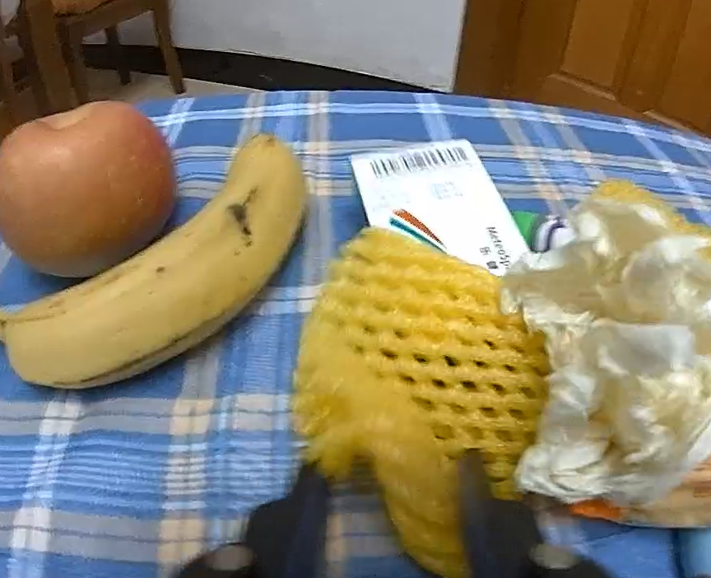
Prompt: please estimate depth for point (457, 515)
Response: By my estimate, point (457, 515) is 9.8 cm from the camera.

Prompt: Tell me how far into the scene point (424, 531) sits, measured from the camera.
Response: Point (424, 531) is at a depth of 10.6 cm.

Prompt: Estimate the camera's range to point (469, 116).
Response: Seen from the camera, point (469, 116) lies at a depth of 28.9 cm.

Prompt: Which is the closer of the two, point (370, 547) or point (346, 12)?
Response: Of point (370, 547) and point (346, 12), the one in front from the camera's view is point (370, 547).

